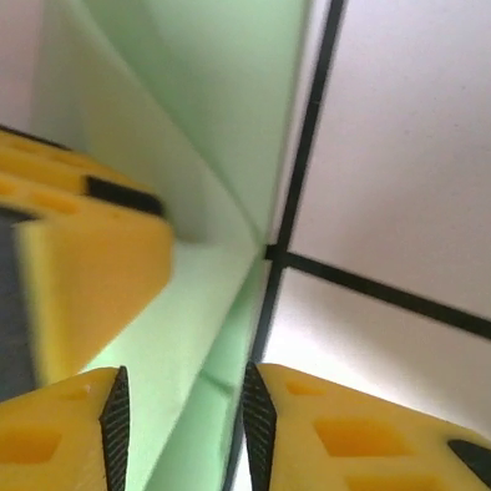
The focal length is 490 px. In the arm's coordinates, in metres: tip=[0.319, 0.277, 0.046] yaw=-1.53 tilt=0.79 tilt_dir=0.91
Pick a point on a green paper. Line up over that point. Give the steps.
Green paper: pixel (172, 61)
Going straight down, the gripper lands at: (267, 353)
Gap right in the picture: about -0.024 m
Gap up in the picture: about 0.074 m
Picture right, in the arm's axes = (cos(yaw), sin(yaw)) = (cos(-1.53), sin(-1.53)) = (0.041, -0.999)
Picture up, in the arm's axes = (-sin(yaw), cos(yaw)) = (0.999, 0.041)
Move = gap right * picture right + gap up * picture up = -0.024 * (0.041, -0.999) + 0.074 * (0.999, 0.041) = (0.073, 0.027) m
Target = tip + move = (0.319, 0.277) + (0.073, 0.027) = (0.392, 0.304) m
Length of the move = sqrt(0.073^2 + 0.027^2) = 0.078 m
Lined up before the move (within 0.02 m)? 0.078 >= 0.02, so no
